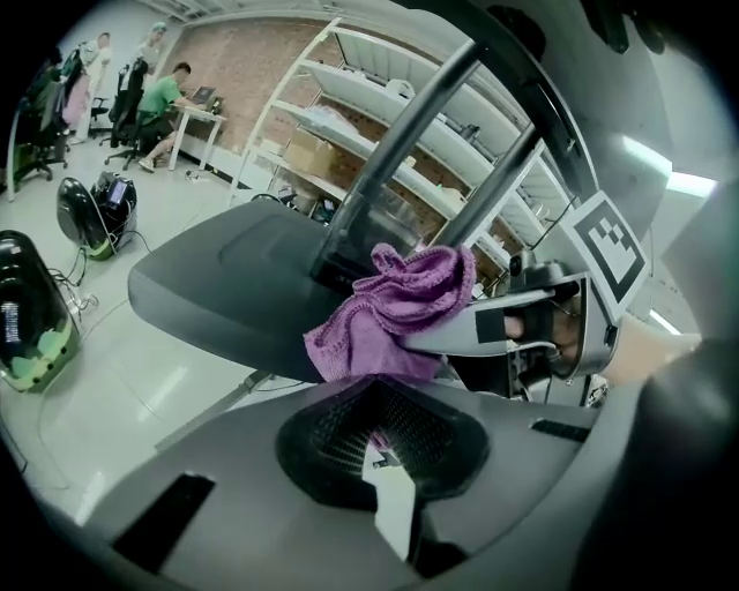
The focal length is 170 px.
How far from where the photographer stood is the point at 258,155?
1578 millimetres

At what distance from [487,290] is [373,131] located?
2.296 m

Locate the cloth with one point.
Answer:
[394,306]

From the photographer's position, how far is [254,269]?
122 millimetres

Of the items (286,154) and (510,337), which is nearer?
(510,337)

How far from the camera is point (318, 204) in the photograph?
1631mm

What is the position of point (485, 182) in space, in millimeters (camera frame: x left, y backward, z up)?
(-229, -284, 220)

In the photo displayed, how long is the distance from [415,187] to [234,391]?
6.343 feet

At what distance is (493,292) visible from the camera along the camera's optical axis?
1990mm

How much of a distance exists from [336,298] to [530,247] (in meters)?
2.563

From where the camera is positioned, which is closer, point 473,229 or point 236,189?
point 473,229

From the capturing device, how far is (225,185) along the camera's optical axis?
5.229ft

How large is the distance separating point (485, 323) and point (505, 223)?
7.662 ft

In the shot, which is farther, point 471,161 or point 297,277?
point 471,161

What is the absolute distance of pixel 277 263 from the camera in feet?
0.466

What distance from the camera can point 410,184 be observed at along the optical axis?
5.092 ft

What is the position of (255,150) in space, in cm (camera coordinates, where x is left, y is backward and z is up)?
(97.6, -105.6, 117.7)

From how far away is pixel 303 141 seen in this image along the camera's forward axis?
0.923 m
